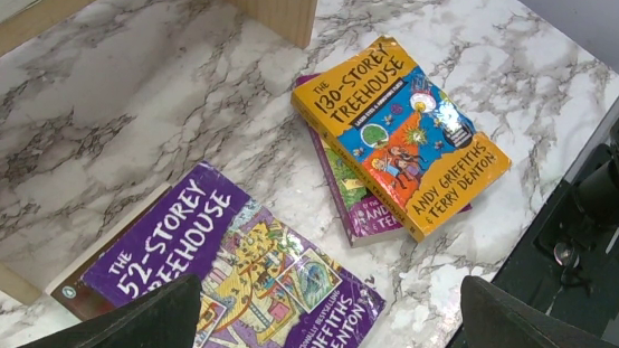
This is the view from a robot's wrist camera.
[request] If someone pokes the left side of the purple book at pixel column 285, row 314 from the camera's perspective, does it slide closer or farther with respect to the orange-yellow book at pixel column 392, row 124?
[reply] closer
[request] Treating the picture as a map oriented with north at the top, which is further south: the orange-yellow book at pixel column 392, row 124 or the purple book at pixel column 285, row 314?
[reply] the purple book
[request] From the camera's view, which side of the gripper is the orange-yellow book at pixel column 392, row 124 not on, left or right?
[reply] left
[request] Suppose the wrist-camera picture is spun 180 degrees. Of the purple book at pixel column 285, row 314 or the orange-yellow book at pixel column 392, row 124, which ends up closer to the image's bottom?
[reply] the orange-yellow book
